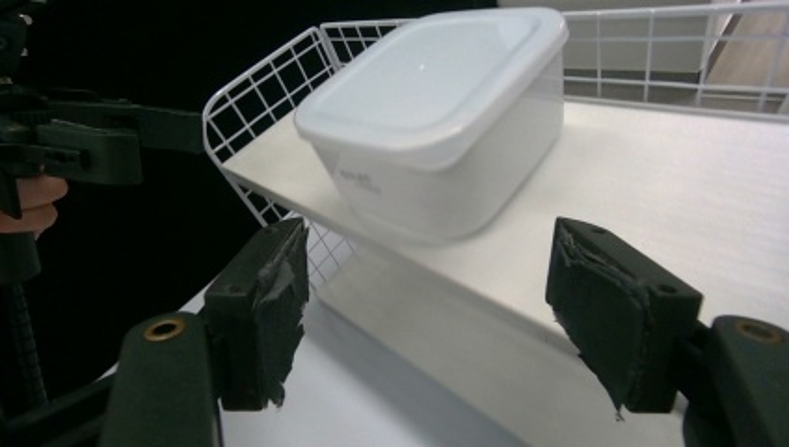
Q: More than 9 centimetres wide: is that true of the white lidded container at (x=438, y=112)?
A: Yes.
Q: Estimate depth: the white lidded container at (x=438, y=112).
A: 17.1 centimetres.
